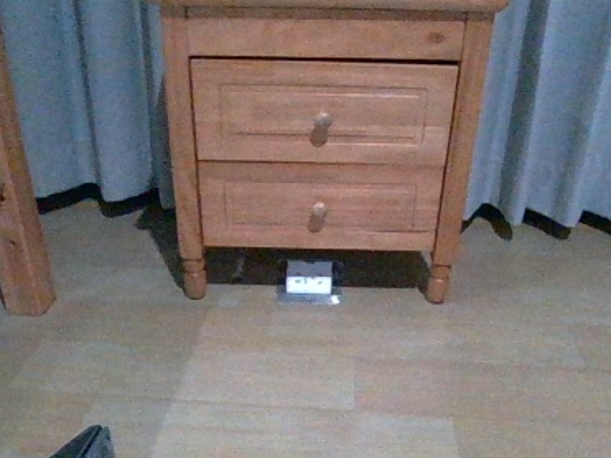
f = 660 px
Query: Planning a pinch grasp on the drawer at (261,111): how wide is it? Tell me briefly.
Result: The drawer at (261,111) has a width of 13.9 centimeters.
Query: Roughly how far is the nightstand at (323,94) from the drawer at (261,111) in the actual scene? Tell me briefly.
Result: The Euclidean distance from the nightstand at (323,94) to the drawer at (261,111) measures 9.1 centimeters.
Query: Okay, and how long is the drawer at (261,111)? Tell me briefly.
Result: The object referred to as the drawer at (261,111) is roughly 36.3 centimeters long.
